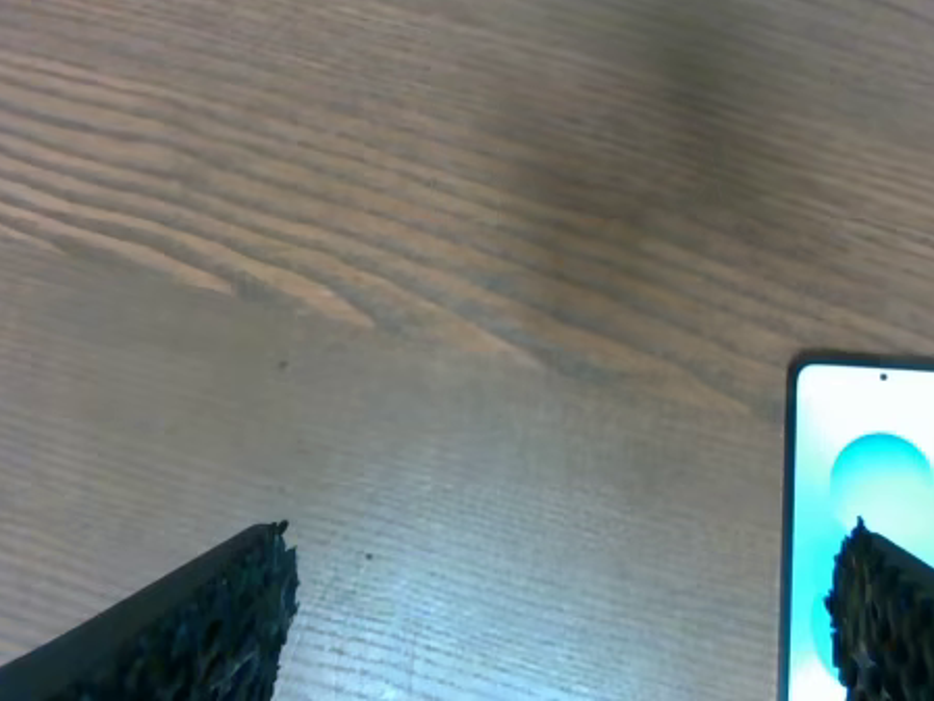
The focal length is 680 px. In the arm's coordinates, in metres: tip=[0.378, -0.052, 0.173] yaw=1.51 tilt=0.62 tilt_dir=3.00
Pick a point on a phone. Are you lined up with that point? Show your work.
Phone: pixel (880, 410)
Where the gripper would land if lowered straight down: (538, 481)
Error right in the image ≈ 0.140 m
Error up in the image ≈ 0.030 m
Image right, in the arm's axes = (cos(yaw), sin(yaw)) = (cos(1.51), sin(1.51)) = (0.061, 0.998)
Image up, in the arm's axes = (-sin(yaw), cos(yaw)) = (-0.998, 0.061)
Move = error right · image right + error up · image up = 0.140 · (0.061, 0.998) + 0.030 · (-0.998, 0.061) = (-0.021, 0.142) m
Target = tip + move = (0.378, -0.052) + (-0.021, 0.142) = (0.357, 0.090) m
Length of the move = √((-0.021)² + 0.142²) = 0.144 m
Lined up (within 0.02 m)? 0.144 ≥ 0.02, so no
